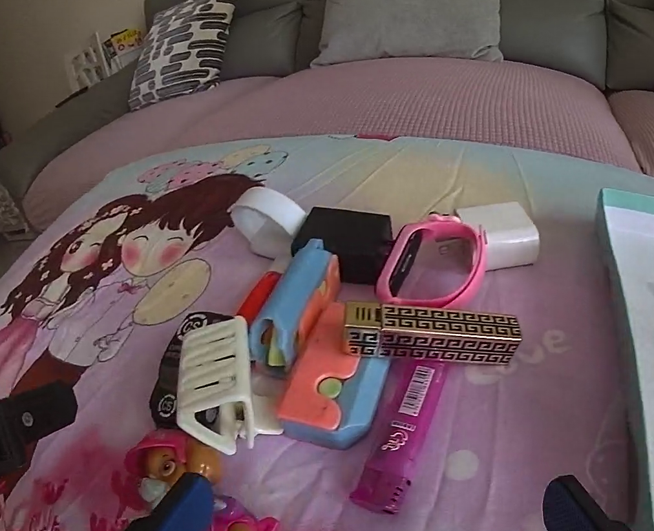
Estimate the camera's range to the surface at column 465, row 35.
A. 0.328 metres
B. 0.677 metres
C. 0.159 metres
B
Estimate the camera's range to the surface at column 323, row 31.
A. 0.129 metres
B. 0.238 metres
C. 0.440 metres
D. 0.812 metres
D
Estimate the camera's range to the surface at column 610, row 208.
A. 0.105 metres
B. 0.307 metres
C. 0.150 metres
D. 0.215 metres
D
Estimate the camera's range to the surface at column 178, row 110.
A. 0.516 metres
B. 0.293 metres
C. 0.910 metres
C
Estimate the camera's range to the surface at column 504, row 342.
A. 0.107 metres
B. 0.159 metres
B
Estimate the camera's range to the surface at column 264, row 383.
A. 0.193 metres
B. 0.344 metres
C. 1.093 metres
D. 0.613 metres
A
